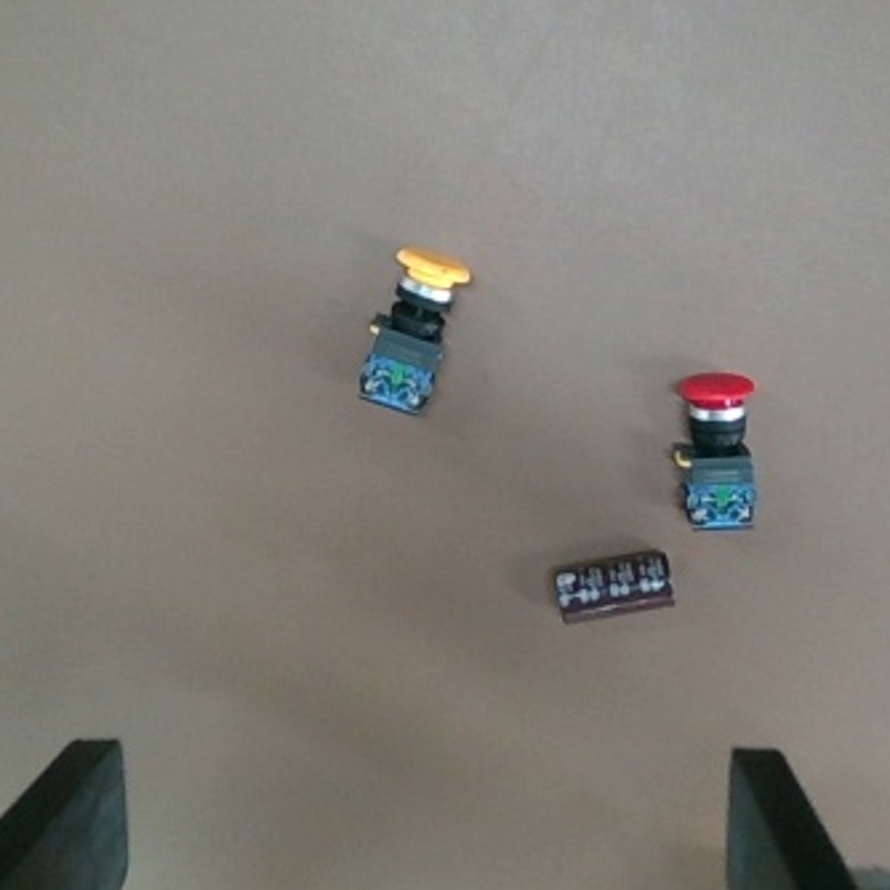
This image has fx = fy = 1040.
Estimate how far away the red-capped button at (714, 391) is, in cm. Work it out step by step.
Physical span ≈ 3.6 cm
Edges: (680, 391), (752, 391)
Span in the image = 752 − 680 = 72 px
Depth = focal length × physical span / span in the image = 1040 × 3.6 / 72 = 52.0 cm
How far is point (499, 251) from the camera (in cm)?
54.0
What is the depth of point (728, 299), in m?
0.54
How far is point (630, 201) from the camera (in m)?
0.53
